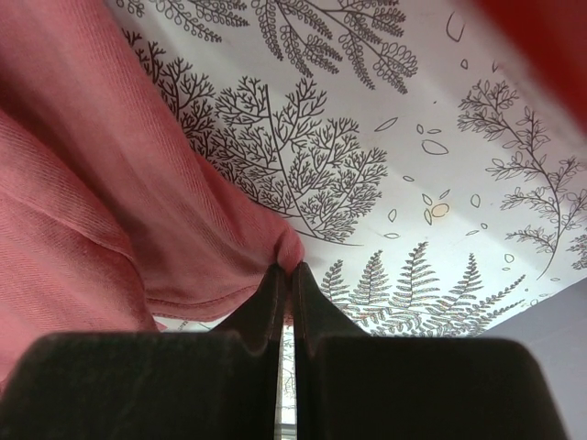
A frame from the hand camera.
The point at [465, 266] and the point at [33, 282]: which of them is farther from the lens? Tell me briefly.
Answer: Probably the point at [465, 266].
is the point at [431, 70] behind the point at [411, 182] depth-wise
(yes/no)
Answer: No.
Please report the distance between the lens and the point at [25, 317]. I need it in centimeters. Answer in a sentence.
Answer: It's 14.8 centimetres away.
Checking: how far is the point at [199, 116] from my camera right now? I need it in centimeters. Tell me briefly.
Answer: About 10.3 centimetres.
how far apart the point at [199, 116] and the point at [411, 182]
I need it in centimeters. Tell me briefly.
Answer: 7.7 centimetres or so.
